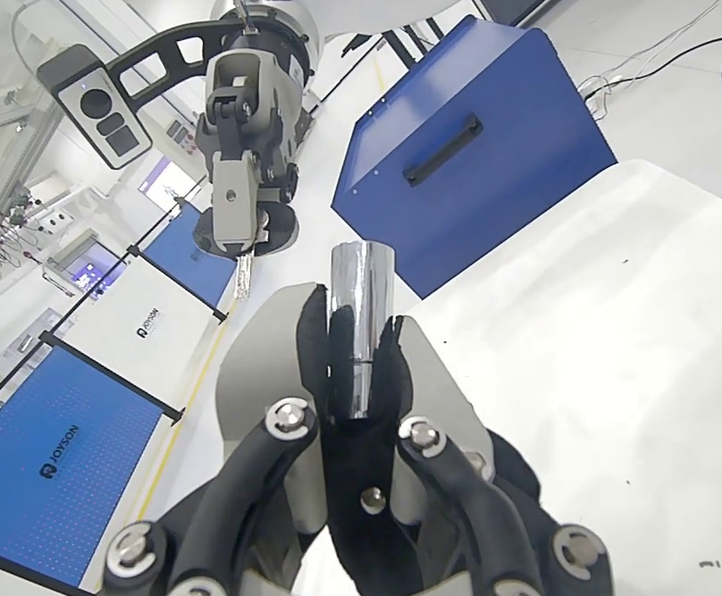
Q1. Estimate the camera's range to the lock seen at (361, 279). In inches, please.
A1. 5.0

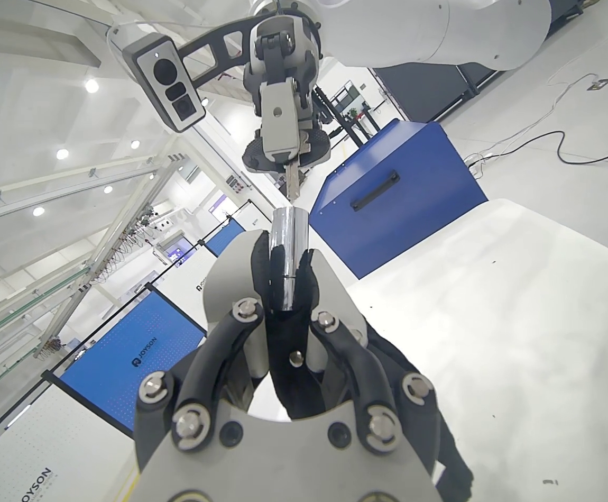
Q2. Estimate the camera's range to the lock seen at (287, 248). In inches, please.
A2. 4.8

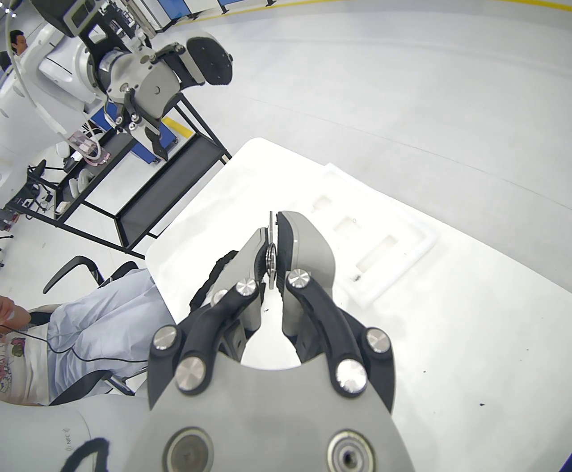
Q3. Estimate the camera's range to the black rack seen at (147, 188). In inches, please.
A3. 51.9

